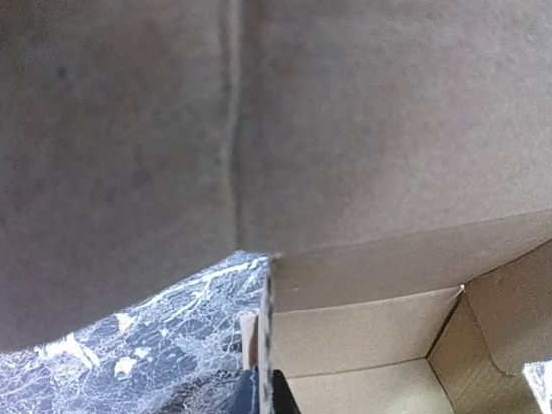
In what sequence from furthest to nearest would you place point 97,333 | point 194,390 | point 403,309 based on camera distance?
point 97,333 > point 194,390 > point 403,309

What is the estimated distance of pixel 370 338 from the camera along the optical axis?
0.499ft

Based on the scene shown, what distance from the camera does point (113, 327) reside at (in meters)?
0.194

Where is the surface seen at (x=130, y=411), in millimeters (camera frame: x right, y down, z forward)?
(-76, 109, 148)

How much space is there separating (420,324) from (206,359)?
0.395ft

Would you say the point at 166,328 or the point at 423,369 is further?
the point at 166,328

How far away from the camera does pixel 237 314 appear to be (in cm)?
21.5

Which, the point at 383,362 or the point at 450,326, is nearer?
the point at 450,326

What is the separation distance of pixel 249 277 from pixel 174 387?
0.102 meters

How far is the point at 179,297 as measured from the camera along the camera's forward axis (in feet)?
0.734

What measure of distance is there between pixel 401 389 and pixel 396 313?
6.5 centimetres

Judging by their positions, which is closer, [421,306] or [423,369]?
[421,306]

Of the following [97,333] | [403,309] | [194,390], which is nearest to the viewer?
[403,309]

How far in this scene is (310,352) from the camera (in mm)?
153

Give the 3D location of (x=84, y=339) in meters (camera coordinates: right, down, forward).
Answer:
(-0.120, 0.085, 0.181)

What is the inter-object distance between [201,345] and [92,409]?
0.077 m

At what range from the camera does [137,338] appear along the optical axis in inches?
7.48

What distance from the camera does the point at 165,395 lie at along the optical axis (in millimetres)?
160

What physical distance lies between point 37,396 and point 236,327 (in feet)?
0.435

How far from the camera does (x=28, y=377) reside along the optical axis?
14.9cm

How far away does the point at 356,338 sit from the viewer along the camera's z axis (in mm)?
150

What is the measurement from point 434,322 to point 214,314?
0.135 metres

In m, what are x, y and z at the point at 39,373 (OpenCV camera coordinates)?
(-0.140, 0.101, 0.153)
